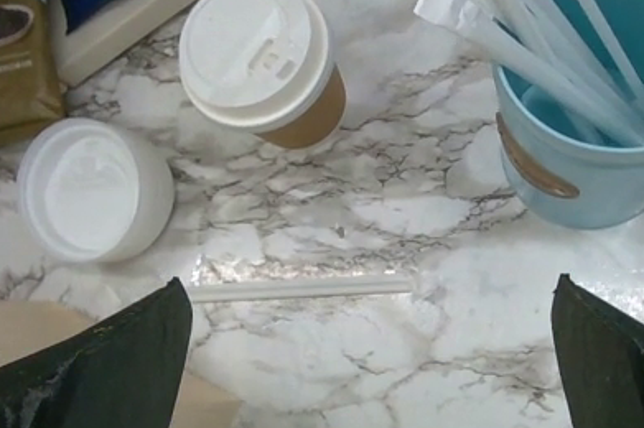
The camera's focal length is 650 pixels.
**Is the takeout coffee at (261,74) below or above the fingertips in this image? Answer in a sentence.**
In the image, the takeout coffee at (261,74) is above the fingertips.

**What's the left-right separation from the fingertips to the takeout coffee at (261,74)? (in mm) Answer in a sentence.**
The horizontal offset in the image from the tool tip to the takeout coffee at (261,74) is 64mm left.

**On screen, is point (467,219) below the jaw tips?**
No.

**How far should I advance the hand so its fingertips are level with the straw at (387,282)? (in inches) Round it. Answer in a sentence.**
Projected onto the approach axis, the distance from the fingertips to the straw at (387,282) comes to 6in.

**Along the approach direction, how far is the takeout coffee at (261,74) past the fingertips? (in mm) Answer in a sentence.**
Moving straight along its axis, the tool tip reaches the level of the takeout coffee at (261,74) after 200mm.

